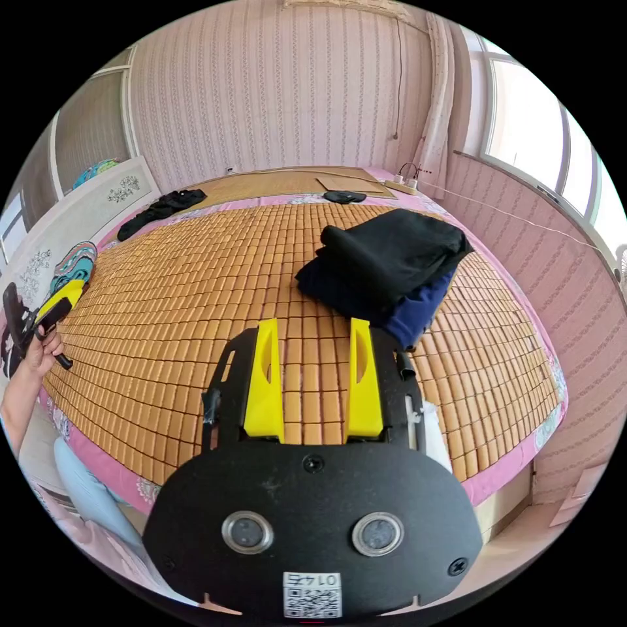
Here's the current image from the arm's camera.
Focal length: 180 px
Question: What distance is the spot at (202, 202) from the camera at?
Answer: 77 cm

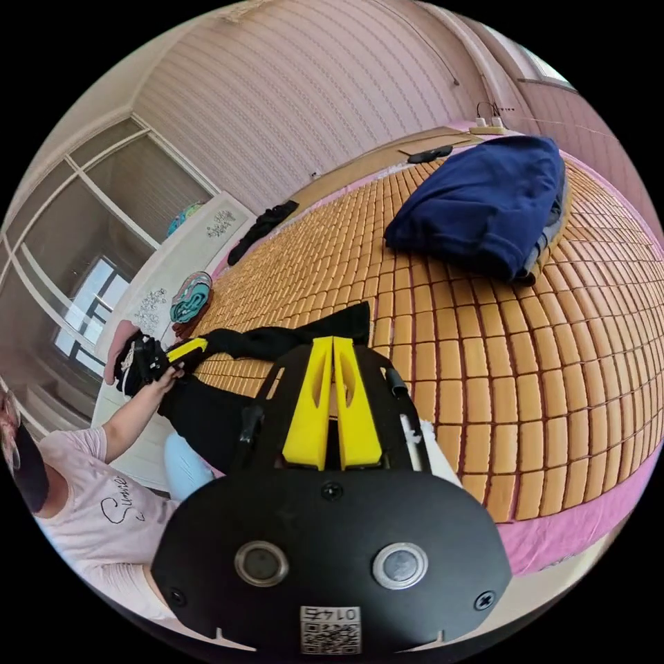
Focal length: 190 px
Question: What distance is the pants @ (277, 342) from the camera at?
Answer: 31 cm

